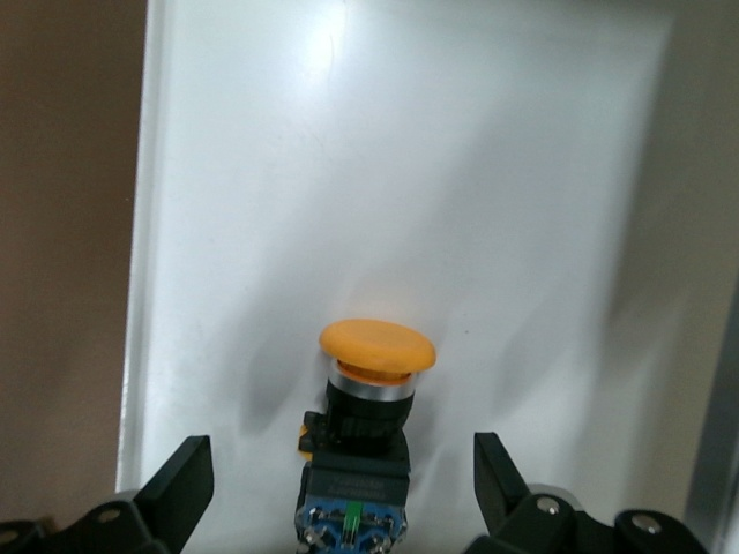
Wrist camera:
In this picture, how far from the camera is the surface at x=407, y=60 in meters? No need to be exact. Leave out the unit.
0.22
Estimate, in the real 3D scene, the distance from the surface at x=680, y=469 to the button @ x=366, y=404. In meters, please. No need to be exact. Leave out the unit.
0.16
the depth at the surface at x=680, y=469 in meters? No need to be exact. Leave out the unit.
0.22
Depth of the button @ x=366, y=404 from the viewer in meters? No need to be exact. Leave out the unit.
0.20
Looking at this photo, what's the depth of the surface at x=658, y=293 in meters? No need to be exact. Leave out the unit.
0.24
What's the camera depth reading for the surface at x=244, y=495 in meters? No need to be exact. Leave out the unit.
0.25
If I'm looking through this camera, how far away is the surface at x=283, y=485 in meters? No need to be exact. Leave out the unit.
0.25
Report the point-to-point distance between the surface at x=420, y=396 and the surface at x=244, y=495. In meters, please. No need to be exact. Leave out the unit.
0.11
